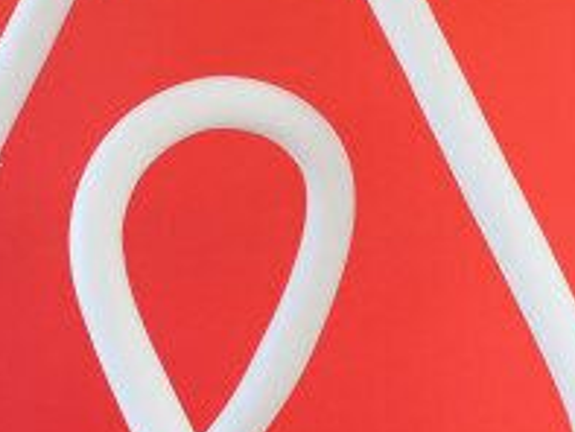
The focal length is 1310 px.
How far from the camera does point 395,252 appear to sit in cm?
384

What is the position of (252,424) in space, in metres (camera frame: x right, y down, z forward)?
(-0.09, 0.52, 3.26)

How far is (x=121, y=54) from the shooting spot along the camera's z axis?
3846 millimetres

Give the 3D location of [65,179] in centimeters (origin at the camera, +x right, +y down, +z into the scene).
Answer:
(-66, -11, 388)

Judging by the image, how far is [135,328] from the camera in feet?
8.95

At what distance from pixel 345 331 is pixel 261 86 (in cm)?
118

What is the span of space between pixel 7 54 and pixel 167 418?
872 mm

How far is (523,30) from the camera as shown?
3.79 metres

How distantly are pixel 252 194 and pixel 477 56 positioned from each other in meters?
0.77

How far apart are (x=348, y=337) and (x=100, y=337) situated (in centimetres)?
128

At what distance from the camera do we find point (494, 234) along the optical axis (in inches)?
107

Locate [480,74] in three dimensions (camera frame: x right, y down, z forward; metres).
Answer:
(0.56, -0.41, 3.79)

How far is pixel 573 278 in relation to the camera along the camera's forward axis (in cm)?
382

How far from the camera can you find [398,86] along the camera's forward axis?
381 cm

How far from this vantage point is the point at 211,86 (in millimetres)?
2848

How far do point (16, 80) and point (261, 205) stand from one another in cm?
114

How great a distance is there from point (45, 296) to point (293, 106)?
1312 millimetres

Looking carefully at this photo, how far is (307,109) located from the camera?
2.98 metres
